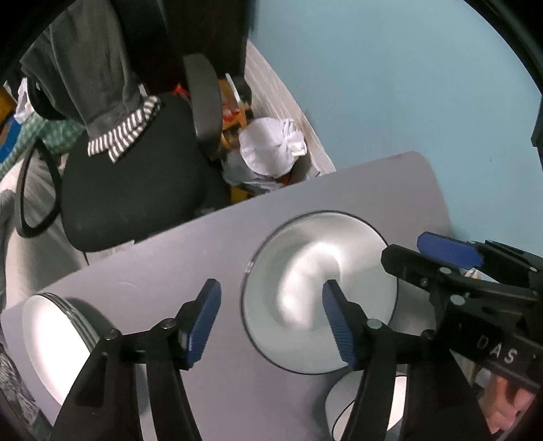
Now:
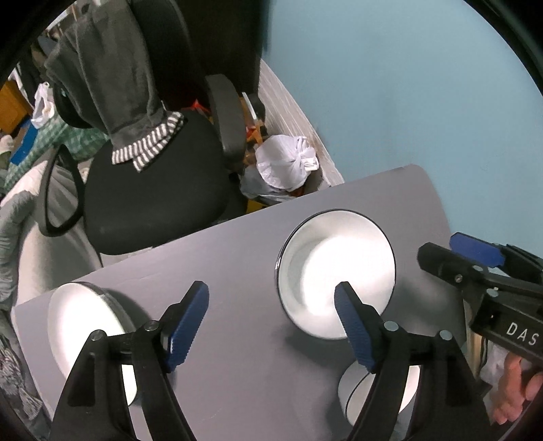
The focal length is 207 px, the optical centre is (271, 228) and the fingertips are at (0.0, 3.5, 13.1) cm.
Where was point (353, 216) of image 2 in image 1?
[345, 217]
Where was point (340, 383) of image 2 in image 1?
[327, 400]
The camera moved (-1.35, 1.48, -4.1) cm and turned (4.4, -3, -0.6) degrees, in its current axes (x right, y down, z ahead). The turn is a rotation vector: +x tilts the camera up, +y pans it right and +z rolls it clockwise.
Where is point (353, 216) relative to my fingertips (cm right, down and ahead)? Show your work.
Match in image 1: (345, 217)
Lens distortion: small
Corrected for the turn = (345, 217) rotated by (-4.4, 3, 0.6) degrees = (357, 234)
Disparity in y = 234 - 216 = 18 px
Pixels from centre = 234 - 228 = 6 px
Depth = (focal length * move down - pixels from centre * move ahead) / disparity = (207 * 1.48 - 6 * (-4.1)) / 18 = (306.36 - (-24.6)) / 18 = 330.96 / 18 = 18.4 cm
Right of the camera ≈ 7.7 cm
Down from the camera ≈ -1.1 cm
Offset = (right, down, depth) - fingertips = (7.7, -1.1, 18.4) - (0.0, 3.5, 13.1) = (7.7, -4.6, 5.3) cm
Between the fingers? no
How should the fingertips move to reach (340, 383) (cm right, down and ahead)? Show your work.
Match in image 1: (327, 400)
Lens distortion: too large to triangulate
Depth by eye ≈ 20.6 cm
Right of the camera ≈ 9.1 cm
Down from the camera ≈ 20.4 cm
Offset = (right, down, depth) - fingertips = (9.1, 20.4, 20.6) - (0.0, 3.5, 13.1) = (9.1, 16.9, 7.5) cm
Between the fingers? no
